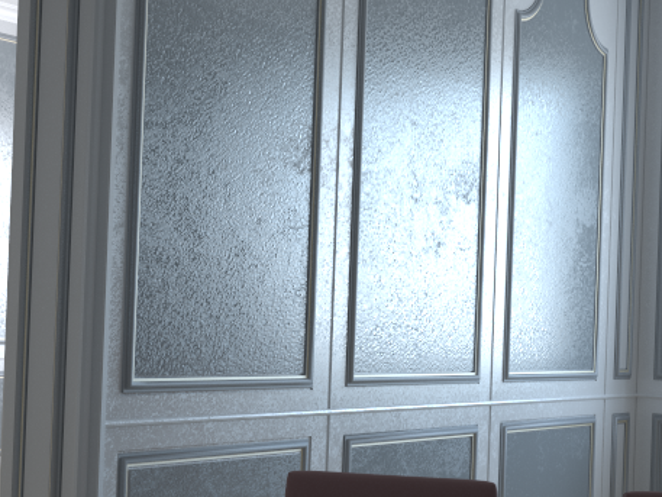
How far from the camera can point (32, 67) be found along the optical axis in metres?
3.43

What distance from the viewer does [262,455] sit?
12.5 feet

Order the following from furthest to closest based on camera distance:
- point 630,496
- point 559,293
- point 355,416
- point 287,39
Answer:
point 559,293, point 355,416, point 287,39, point 630,496

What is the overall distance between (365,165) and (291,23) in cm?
56

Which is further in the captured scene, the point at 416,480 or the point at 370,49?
the point at 370,49

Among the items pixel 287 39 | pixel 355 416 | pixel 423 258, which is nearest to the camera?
pixel 287 39

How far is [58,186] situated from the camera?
3.36 m

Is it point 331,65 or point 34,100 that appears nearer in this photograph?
point 34,100

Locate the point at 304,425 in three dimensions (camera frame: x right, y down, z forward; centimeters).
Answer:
(-8, 55, 398)

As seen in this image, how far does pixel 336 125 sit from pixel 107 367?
1231 mm

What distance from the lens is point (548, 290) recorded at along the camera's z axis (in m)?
5.28

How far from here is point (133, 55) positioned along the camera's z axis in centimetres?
340

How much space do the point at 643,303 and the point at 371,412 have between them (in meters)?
2.17

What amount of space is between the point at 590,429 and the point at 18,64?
10.4 feet

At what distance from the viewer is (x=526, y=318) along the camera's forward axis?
16.8 feet

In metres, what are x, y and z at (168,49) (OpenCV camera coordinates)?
(-0.44, -0.54, 3.51)

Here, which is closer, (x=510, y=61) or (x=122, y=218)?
(x=122, y=218)

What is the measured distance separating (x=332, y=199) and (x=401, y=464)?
3.22 ft

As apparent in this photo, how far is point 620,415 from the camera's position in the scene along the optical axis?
582 centimetres

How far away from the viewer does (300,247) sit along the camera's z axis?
13.0ft

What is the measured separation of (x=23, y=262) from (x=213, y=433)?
730mm

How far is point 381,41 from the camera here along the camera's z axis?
4325mm

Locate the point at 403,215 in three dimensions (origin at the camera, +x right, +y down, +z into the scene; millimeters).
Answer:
(247, -113, 4426)
